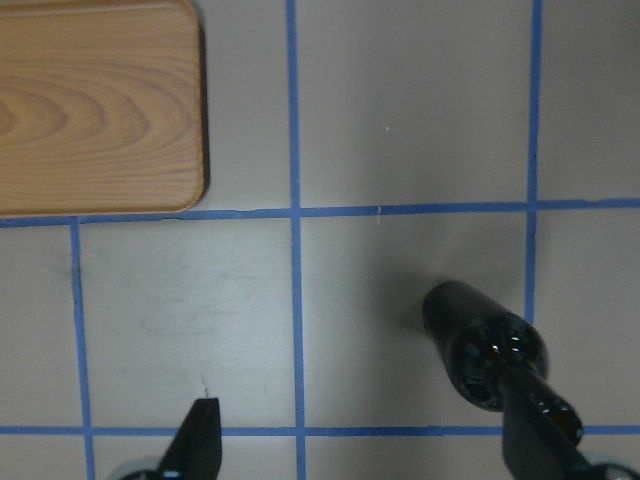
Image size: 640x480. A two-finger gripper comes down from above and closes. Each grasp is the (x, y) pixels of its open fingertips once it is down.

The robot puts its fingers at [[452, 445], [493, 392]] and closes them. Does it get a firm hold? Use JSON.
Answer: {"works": false, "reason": "finger_hits_object"}

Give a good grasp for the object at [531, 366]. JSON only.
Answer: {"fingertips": [[502, 416], [549, 350]]}

